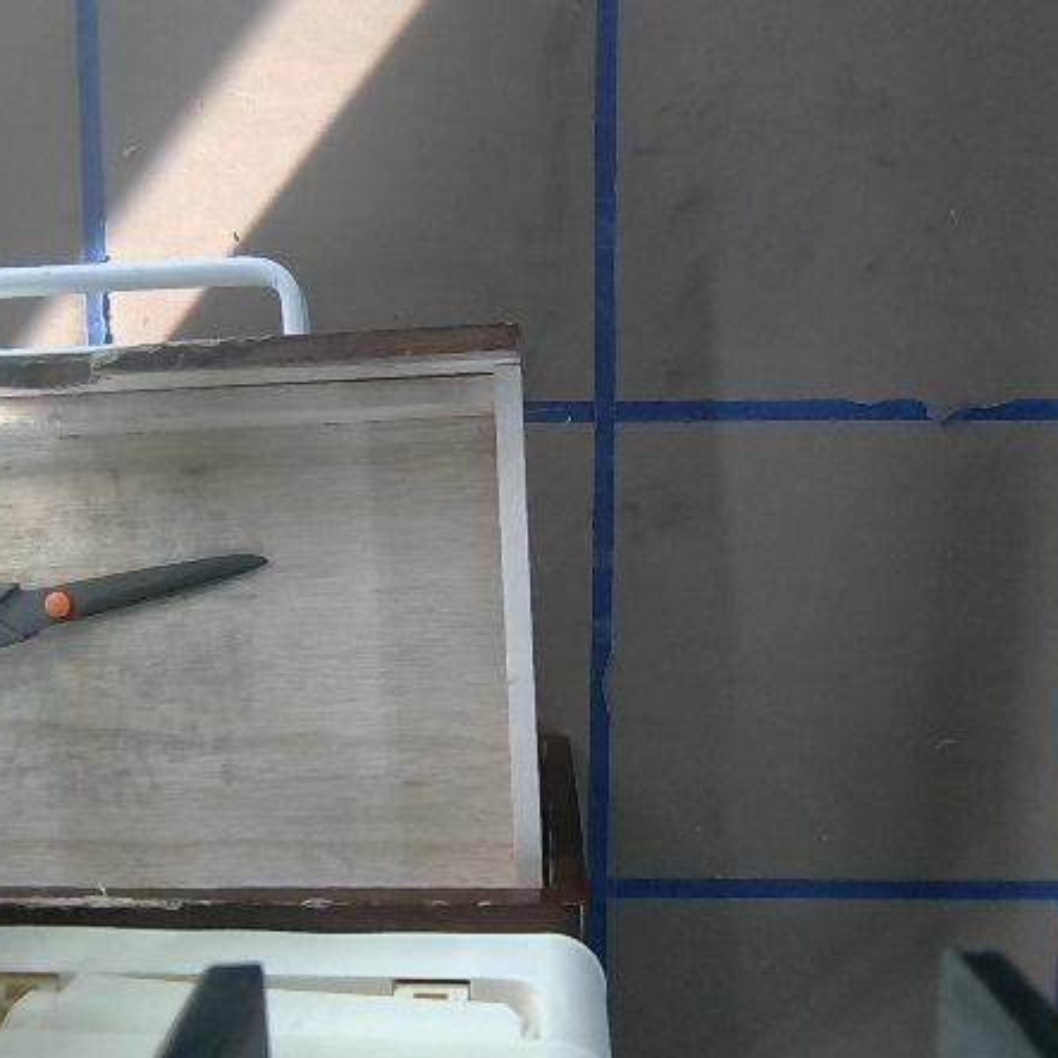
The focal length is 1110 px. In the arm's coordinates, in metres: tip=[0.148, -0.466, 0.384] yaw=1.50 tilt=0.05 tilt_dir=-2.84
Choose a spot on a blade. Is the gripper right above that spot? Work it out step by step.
Blade: pixel (27, 610)
Spot straight below the gripper: (559, 647)
Offset right in the picture ≈ -0.204 m
Offset up in the picture ≈ 0.035 m
Picture right, in the arm's axes = (cos(yaw), sin(yaw)) = (cos(1.50), sin(1.50)) = (0.071, 0.997)
Picture up, in the arm's axes = (-sin(yaw), cos(yaw)) = (-0.997, 0.071)
Move = offset right × picture right + offset up × picture up = -0.204 × (0.071, 0.997) + 0.035 × (-0.997, 0.071) = (-0.049, -0.201) m
Goal = tip + move = (0.148, -0.466) + (-0.049, -0.201) = (0.099, -0.667) m
Length of the move = √((-0.049)² + (-0.201)²) = 0.207 m
Lined up (within 0.02 m)? 0.207 ≥ 0.02, so no
